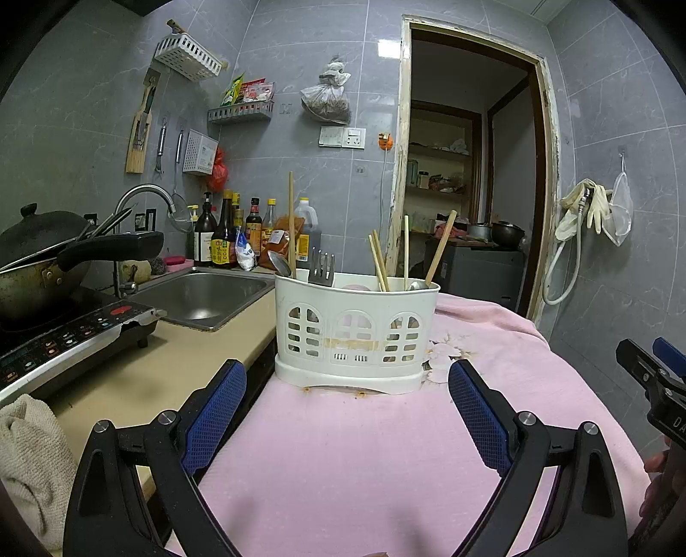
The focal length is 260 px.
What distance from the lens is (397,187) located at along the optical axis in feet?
3.02

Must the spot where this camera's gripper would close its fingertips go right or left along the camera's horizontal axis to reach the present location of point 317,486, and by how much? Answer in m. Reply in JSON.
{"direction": "left", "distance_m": 0.021}

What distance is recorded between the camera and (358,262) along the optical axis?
1.00m

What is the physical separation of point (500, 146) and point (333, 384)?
2.17 metres

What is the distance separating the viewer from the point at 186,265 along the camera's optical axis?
77.9 centimetres

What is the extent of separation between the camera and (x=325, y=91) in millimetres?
757

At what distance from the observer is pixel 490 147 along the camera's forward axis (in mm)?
1732

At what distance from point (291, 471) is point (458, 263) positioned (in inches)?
52.22

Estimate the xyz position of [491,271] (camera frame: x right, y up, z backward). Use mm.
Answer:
(817, 99, -1308)

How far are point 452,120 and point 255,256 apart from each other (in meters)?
2.17

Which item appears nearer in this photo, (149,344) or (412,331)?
(412,331)

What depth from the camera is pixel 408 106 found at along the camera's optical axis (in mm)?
837

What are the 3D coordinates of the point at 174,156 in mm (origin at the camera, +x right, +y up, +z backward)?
(-585, 455, -680)

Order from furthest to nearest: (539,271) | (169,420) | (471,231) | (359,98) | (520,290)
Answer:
(471,231)
(520,290)
(539,271)
(359,98)
(169,420)

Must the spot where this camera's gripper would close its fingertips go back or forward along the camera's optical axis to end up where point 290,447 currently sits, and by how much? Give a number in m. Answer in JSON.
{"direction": "forward", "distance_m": 0.068}

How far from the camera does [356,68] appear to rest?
2.593 feet

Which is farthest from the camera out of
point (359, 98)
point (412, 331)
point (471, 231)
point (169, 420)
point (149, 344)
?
point (471, 231)

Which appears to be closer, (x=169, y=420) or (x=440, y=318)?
(x=169, y=420)

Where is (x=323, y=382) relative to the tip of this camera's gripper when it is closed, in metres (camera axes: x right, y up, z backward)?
(-0.025, -0.073, -0.160)

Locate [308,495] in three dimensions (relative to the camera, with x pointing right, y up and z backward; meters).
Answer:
(-0.027, -0.153, -0.149)

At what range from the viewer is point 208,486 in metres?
0.14

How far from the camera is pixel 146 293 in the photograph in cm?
52.7

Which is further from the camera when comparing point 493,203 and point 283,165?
point 493,203

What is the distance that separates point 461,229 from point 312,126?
4.807ft

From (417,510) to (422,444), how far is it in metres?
0.08

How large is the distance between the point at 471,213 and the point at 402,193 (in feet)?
4.61

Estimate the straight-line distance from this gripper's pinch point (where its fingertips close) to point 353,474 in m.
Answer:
0.12
